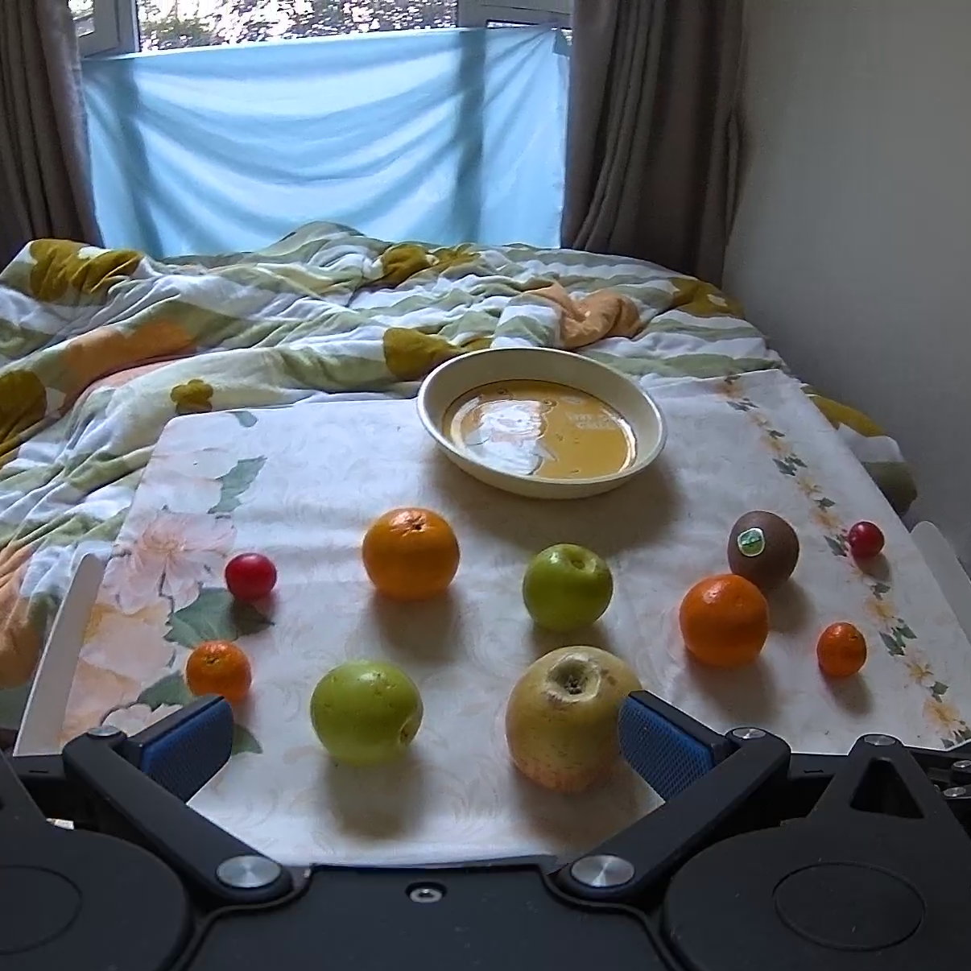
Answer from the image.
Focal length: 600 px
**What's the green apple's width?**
To fit around the green apple, the fingers should spread 52 millimetres.

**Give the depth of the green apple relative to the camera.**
The distance between the lens and the green apple is 258 millimetres.

